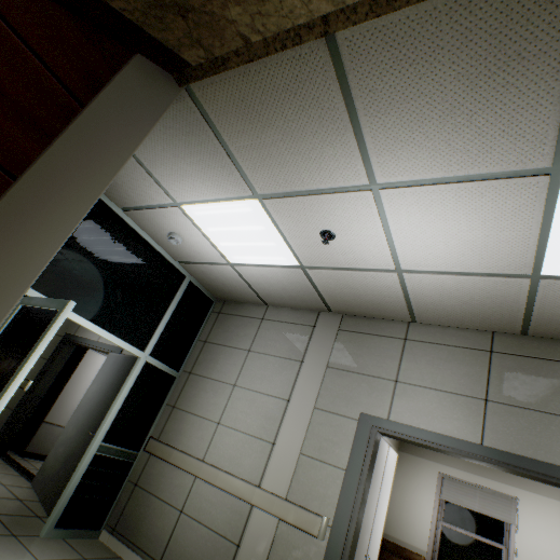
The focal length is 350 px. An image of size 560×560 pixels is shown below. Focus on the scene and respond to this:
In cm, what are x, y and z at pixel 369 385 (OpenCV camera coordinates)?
(96, 114, 364)

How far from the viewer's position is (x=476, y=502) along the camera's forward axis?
21.1 feet

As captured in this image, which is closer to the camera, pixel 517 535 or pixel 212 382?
pixel 212 382

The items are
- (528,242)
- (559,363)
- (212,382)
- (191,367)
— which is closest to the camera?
(528,242)

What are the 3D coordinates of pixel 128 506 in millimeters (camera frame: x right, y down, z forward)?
(-1803, 2714, 4038)

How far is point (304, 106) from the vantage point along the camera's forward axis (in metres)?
2.09

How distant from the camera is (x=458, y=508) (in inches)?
262

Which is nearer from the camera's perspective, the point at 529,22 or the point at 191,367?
the point at 529,22

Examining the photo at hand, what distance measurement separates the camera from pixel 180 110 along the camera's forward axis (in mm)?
2457

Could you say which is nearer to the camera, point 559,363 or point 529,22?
point 529,22

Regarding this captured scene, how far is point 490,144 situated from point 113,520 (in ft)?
17.1

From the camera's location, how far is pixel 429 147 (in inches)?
79.3

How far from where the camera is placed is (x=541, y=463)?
8.77ft

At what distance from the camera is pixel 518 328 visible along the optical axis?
3.20m

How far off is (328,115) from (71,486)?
4380 millimetres

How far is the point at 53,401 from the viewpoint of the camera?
21.3 ft

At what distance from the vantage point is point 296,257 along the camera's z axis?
11.7 feet

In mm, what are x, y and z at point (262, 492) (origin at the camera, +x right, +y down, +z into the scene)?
(-174, 2169, 3430)

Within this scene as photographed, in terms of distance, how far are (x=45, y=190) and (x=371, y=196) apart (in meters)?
1.95

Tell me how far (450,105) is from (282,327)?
3296 millimetres

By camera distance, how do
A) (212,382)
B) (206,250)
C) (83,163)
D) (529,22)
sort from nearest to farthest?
(529,22)
(83,163)
(206,250)
(212,382)

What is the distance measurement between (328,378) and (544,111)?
3.03m

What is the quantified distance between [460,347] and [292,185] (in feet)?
7.80
